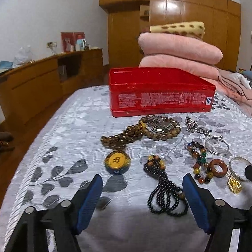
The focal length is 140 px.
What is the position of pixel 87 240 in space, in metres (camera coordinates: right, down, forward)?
(-0.041, 0.103, 0.090)

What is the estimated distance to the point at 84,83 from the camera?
2155 millimetres

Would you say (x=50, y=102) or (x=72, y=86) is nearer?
(x=50, y=102)

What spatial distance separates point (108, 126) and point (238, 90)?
3.051 ft

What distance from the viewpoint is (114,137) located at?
0.201 metres

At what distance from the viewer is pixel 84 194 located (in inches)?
2.96

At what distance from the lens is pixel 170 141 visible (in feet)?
0.683

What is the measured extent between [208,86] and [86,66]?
7.717 feet

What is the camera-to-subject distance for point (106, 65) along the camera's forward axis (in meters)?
3.753

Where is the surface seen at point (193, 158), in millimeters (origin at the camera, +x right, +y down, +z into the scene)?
(94, 45, 174)

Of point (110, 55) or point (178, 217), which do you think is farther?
point (110, 55)

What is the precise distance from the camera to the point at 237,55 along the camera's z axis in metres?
2.222

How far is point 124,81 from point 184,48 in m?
0.677

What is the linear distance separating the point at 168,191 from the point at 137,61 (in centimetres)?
396.5

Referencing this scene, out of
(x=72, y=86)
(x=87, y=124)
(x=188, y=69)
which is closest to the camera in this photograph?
(x=87, y=124)

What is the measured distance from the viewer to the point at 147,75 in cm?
45.5

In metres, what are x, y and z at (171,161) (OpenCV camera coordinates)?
(0.060, 0.047, 0.172)

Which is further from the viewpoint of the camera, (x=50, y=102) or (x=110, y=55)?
(x=110, y=55)

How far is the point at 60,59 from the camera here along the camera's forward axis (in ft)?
5.520

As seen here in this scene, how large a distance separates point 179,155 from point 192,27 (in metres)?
1.079

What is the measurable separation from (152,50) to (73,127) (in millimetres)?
921

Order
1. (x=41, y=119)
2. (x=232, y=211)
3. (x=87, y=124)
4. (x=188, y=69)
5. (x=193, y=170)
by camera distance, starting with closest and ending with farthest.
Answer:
(x=232, y=211) < (x=193, y=170) < (x=87, y=124) < (x=188, y=69) < (x=41, y=119)

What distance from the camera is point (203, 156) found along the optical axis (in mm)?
162
